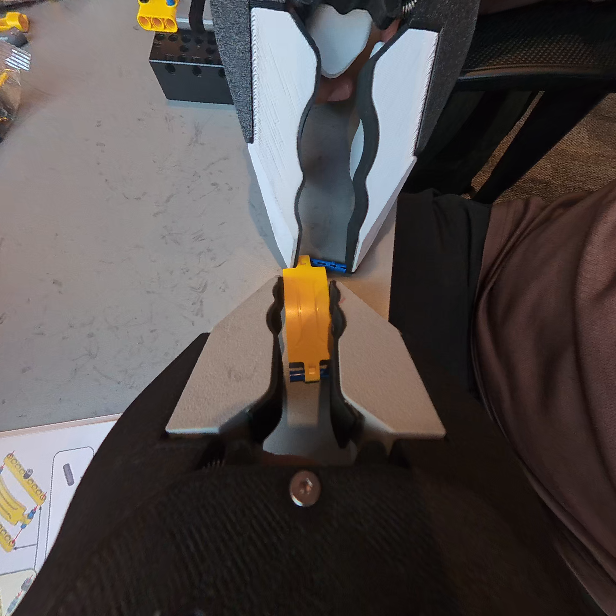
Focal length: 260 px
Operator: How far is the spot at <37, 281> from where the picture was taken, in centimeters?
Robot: 14.7 cm
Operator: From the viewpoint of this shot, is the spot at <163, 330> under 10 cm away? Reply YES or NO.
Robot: NO
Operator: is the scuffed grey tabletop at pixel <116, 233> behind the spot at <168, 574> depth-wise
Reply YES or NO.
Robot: YES
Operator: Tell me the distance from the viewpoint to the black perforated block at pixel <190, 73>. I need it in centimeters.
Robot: 16.4 cm
